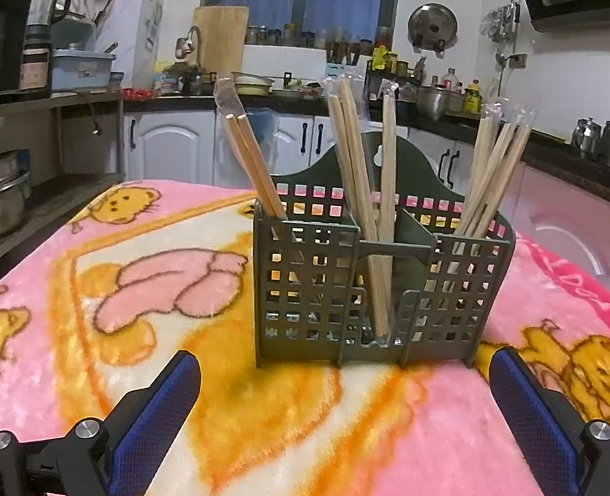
From the camera, how far is the pink blanket at (x=340, y=469)? Answer: The camera is separated from the pink blanket at (x=340, y=469) by 16.9cm.
From the camera, how far is the dark green holder at (x=305, y=290)? Answer: The camera is separated from the dark green holder at (x=305, y=290) by 22.9cm.
From the camera, how far is pixel (x=524, y=474)? Answer: The camera is separated from pixel (x=524, y=474) by 15.3cm.
From the camera, how far is pixel (x=366, y=56)? Answer: The camera is separated from pixel (x=366, y=56) by 180.0cm.
From the camera, how far is pixel (x=47, y=338)? Answer: The camera is separated from pixel (x=47, y=338) by 23.7cm.
From the camera, how far is the dark green slotted utensil caddy at (x=380, y=290)? Answer: The camera is separated from the dark green slotted utensil caddy at (x=380, y=290) by 24.9cm.
Checking: how far is pixel (x=355, y=99) from my camera right now? Answer: The depth of pixel (x=355, y=99) is 24.5cm.
